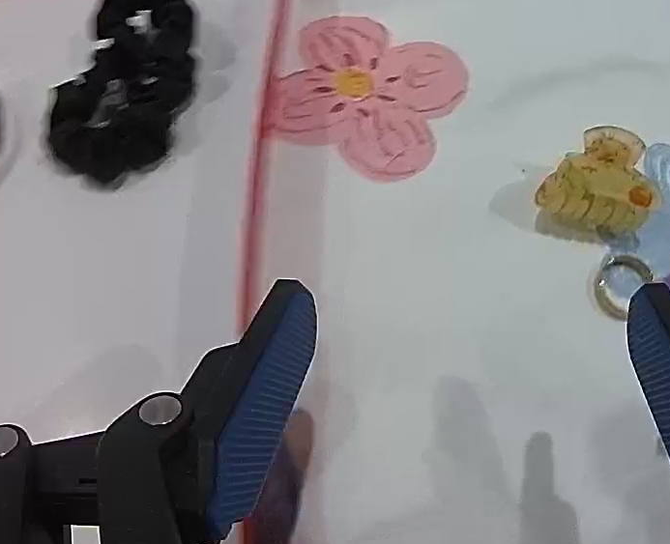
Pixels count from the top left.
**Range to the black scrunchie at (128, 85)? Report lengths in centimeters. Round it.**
21 centimeters.

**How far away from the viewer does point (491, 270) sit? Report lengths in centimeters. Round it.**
20 centimeters.

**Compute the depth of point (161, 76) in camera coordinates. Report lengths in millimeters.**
213 millimeters.

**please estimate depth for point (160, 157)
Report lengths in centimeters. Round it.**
22 centimeters.

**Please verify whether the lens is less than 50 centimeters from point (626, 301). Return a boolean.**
True

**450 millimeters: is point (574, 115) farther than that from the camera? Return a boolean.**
False

